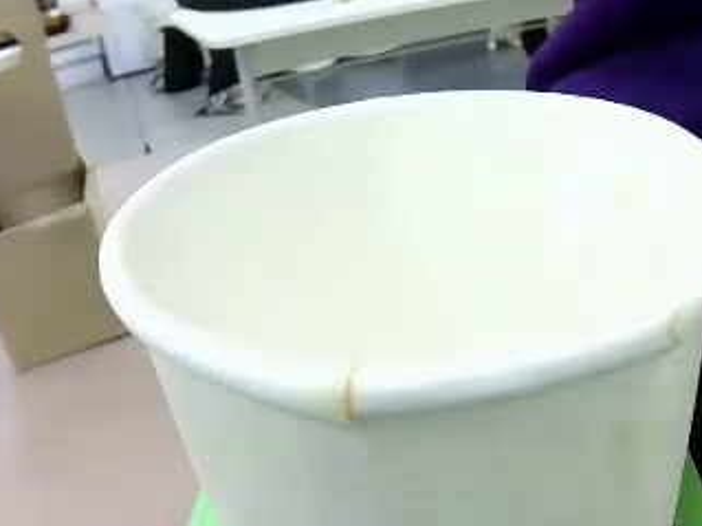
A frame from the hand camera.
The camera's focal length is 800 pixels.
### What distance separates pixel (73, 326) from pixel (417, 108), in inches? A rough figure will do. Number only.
16

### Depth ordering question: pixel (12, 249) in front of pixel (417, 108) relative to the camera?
No.

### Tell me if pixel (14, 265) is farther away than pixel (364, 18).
No.

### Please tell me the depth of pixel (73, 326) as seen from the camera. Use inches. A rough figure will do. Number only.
19

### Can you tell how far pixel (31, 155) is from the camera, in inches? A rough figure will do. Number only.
21

